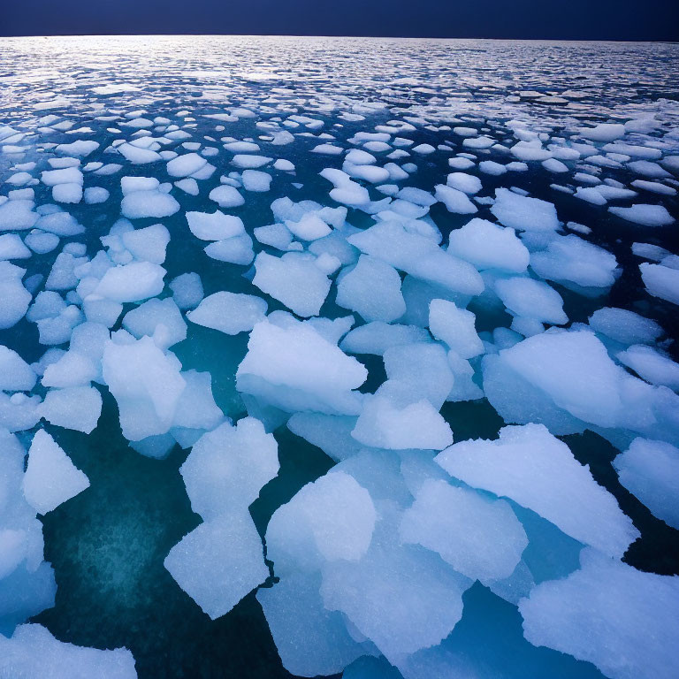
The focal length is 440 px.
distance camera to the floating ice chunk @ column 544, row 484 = 166 cm
